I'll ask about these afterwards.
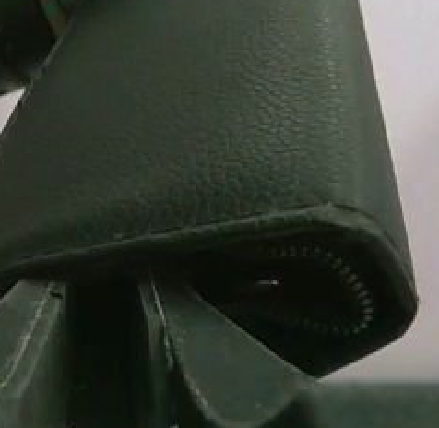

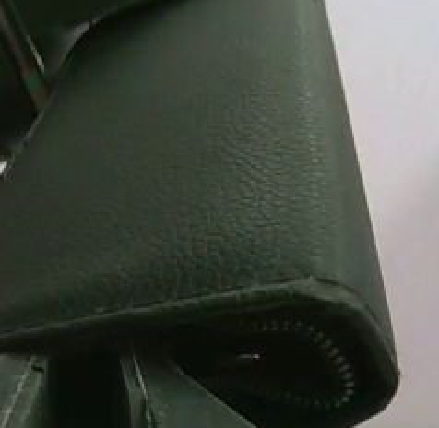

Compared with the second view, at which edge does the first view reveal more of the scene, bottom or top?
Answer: Bottom
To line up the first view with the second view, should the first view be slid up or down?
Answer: Down
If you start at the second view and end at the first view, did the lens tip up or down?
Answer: Down
